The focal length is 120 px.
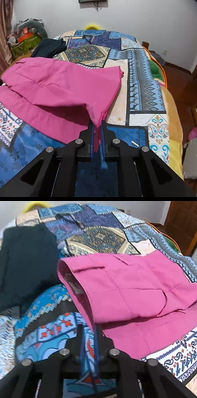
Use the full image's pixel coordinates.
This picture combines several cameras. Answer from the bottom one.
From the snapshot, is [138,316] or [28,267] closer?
[138,316]

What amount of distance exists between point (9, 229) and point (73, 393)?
510mm

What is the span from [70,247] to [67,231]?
203 millimetres

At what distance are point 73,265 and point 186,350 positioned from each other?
0.196 metres

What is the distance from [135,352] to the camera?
120mm

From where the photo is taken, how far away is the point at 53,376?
0.054 meters

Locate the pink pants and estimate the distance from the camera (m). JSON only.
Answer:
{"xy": [128, 292], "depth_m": 0.154}

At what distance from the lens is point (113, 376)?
0.066 metres

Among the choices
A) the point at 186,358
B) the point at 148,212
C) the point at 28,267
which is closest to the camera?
the point at 186,358

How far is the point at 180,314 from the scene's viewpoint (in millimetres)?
166

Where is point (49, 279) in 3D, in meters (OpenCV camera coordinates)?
(-0.110, -0.044, 0.262)

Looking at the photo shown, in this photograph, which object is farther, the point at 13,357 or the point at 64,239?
the point at 64,239

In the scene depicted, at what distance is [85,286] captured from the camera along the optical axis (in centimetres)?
14.8

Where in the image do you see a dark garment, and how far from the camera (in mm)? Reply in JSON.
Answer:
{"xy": [21, 267], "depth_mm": 288}

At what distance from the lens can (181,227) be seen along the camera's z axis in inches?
58.07

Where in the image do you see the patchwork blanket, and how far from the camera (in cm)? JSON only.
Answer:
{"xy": [48, 340], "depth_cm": 15.4}

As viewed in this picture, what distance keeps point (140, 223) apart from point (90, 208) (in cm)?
29.2

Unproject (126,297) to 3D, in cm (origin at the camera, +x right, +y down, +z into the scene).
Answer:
(3.4, -0.3, 14.8)

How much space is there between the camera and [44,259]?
0.949 feet

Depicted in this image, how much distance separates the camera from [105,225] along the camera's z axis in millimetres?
530
